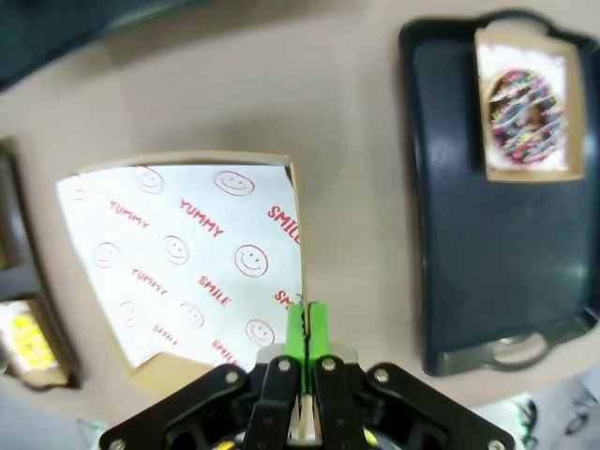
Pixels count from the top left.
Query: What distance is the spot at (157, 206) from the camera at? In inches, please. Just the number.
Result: 5.8
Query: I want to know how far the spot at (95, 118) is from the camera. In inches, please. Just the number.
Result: 12.9
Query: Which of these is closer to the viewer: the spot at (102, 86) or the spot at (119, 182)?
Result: spot at (119, 182)
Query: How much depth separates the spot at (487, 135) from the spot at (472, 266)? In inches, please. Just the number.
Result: 2.7
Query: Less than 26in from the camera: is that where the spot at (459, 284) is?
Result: yes
